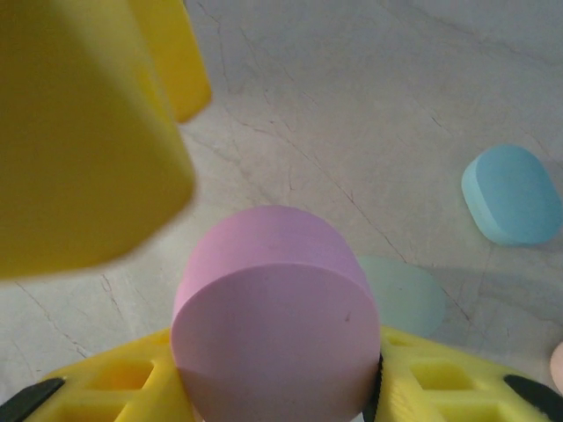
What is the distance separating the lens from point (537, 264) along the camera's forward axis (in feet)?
0.677

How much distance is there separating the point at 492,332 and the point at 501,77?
0.170m

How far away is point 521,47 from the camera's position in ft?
0.793

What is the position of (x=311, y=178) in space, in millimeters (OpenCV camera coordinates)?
(22, -22, 226)

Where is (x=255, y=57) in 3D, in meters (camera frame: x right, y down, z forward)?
(-0.016, -0.112, 0.249)

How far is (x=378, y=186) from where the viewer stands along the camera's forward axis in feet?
0.729

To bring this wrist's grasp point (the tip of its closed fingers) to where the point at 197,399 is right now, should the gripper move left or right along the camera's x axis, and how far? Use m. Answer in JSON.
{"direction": "left", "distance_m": 0.017}

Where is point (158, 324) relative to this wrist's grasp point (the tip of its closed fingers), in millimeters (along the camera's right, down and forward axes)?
(-73, 33, 115)

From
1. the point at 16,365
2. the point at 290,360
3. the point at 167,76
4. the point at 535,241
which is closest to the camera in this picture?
the point at 290,360

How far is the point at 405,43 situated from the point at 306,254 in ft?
0.800

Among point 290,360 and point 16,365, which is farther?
point 16,365

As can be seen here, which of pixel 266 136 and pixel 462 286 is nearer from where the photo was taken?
pixel 462 286

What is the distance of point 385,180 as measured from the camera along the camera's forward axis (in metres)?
0.223

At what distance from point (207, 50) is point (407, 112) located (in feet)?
0.493

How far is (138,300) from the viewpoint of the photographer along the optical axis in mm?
212

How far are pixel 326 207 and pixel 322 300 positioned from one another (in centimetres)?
16.4

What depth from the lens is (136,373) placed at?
71 millimetres

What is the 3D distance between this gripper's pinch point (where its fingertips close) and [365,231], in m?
0.136

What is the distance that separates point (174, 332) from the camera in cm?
6.0

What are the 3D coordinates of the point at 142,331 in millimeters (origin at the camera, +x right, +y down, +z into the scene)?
(-81, 72, 208)

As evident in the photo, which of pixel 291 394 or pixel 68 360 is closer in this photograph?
pixel 291 394

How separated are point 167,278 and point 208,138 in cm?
9.6

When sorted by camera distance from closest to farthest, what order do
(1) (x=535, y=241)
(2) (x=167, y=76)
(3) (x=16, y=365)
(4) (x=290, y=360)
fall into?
(4) (x=290, y=360) → (2) (x=167, y=76) → (1) (x=535, y=241) → (3) (x=16, y=365)

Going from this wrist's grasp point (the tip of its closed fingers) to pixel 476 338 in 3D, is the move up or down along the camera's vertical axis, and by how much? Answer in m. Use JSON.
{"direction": "down", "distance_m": 0.038}

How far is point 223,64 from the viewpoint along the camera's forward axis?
0.249 meters

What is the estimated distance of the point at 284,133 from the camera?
0.234 metres

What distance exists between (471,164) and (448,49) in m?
0.094
